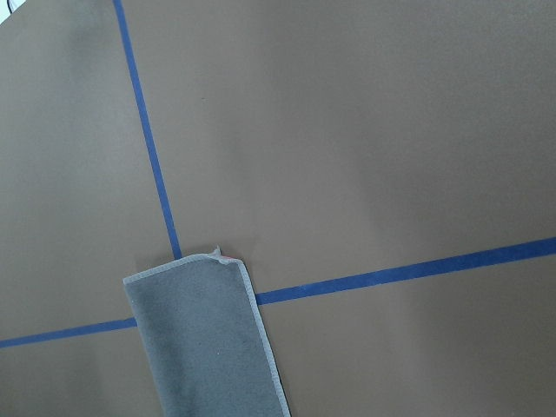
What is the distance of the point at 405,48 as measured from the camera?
0.282 metres

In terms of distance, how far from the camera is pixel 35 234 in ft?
1.640

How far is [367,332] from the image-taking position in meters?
0.304

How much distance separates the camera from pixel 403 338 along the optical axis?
29.2 cm

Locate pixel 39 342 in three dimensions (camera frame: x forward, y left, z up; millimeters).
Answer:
(505, 302, -172)

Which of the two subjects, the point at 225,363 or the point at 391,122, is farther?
the point at 225,363

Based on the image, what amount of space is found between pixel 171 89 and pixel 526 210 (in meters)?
0.313

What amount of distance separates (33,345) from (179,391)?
24.6cm

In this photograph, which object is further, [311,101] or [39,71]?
[39,71]

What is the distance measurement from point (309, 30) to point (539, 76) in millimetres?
163

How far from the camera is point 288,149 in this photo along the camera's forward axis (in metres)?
0.329

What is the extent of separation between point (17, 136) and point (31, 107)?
47 mm

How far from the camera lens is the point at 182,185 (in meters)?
0.384

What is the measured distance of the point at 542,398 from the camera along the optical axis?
25.3 centimetres

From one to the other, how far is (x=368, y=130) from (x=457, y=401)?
201 millimetres

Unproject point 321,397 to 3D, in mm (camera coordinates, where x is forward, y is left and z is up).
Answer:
(325, -35, -154)

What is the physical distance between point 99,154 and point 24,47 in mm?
190

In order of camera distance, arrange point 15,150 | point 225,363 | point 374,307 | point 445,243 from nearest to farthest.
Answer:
point 445,243 → point 374,307 → point 225,363 → point 15,150

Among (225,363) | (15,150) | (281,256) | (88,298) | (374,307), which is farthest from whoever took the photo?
(15,150)

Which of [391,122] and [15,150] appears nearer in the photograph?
[391,122]

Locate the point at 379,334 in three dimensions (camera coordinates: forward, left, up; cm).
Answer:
(30.0, -7.6, -9.6)

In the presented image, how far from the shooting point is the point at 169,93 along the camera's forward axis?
38.6 cm

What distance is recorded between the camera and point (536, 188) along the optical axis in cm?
24.9
